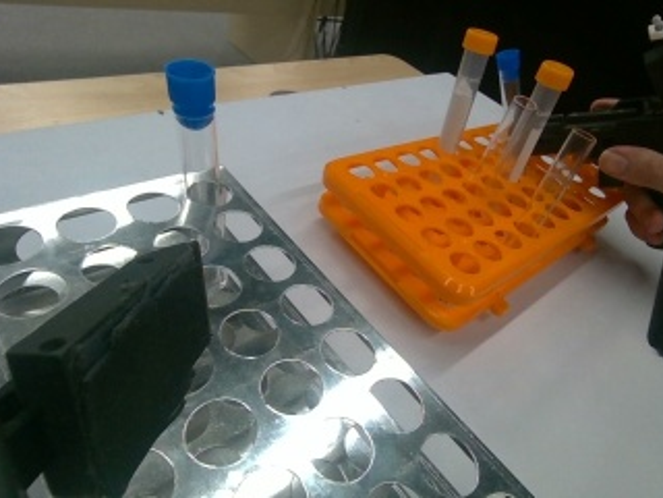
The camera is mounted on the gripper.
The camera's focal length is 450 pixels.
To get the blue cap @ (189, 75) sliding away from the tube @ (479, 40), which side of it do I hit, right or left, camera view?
right
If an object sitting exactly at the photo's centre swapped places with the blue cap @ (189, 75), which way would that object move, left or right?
left
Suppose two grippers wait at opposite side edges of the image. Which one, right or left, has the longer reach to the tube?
left
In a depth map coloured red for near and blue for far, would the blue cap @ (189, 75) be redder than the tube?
yes
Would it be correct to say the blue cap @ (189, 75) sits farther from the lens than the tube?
no
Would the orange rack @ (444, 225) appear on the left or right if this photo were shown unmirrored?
right
